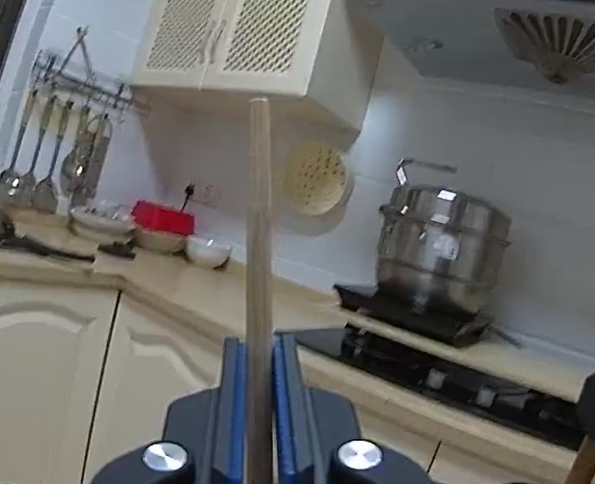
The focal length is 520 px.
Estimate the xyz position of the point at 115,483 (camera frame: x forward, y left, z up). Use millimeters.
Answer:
(71, 27, -37)

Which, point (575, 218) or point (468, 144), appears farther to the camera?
point (468, 144)

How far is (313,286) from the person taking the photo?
5.150 ft

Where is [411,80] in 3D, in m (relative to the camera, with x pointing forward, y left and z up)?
(1.459, -0.340, 0.468)

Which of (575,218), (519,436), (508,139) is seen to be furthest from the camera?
(508,139)

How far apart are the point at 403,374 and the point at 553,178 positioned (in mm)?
676

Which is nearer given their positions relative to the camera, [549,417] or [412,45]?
[549,417]

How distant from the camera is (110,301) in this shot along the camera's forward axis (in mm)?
1172

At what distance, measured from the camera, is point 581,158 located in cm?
119.3

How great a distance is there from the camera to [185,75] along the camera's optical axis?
5.037 ft

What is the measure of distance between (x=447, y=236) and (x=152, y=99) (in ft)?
4.03

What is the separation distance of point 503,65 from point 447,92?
0.22 metres

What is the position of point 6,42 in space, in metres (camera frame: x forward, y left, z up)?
(1.366, 0.904, 0.623)

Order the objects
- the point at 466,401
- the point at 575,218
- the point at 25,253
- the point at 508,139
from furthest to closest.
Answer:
the point at 508,139, the point at 575,218, the point at 25,253, the point at 466,401

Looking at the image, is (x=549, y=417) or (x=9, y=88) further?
(x=9, y=88)

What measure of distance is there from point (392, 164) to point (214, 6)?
74.0 cm

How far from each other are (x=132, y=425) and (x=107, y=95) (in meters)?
1.08

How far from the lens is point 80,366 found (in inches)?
44.78

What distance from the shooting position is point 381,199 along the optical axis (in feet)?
4.85

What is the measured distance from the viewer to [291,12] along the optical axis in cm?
132.6

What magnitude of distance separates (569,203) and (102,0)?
154.1cm

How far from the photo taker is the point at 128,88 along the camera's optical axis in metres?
1.68

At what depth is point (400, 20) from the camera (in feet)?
3.70
